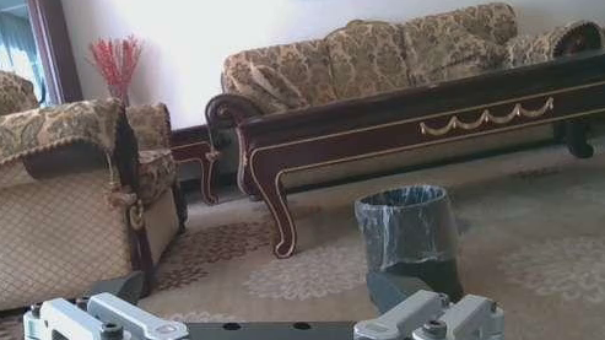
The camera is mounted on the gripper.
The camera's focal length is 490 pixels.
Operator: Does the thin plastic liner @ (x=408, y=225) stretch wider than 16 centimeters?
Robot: yes
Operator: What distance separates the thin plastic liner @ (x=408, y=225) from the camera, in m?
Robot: 1.114
